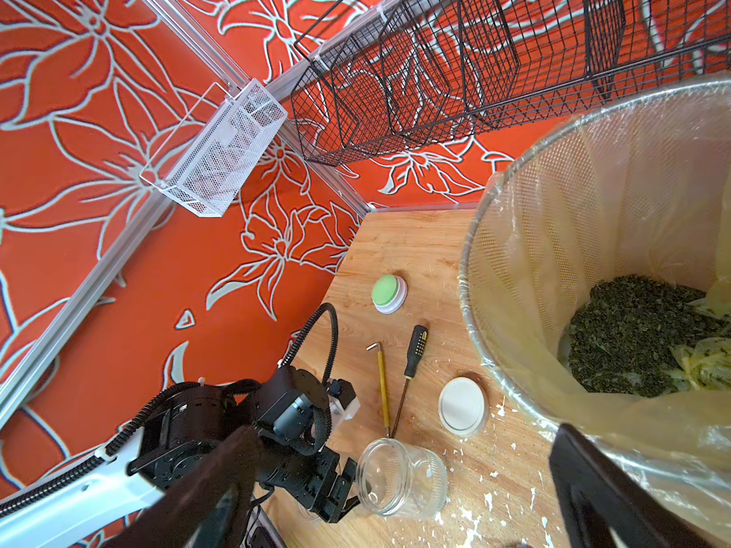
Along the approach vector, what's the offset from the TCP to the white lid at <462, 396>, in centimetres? Still 29.1 cm.
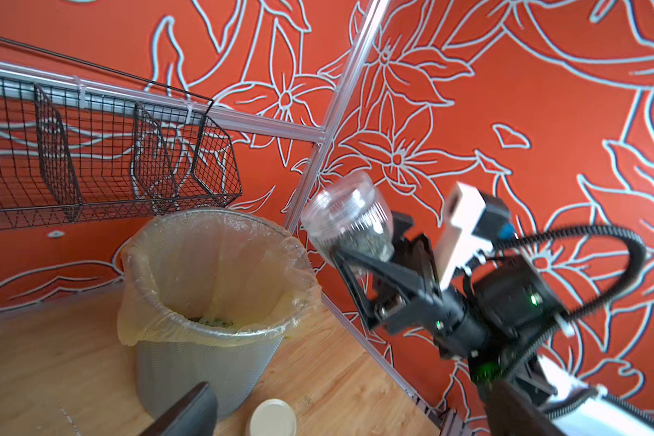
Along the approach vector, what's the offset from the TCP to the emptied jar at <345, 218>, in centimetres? Still 15.4 cm.
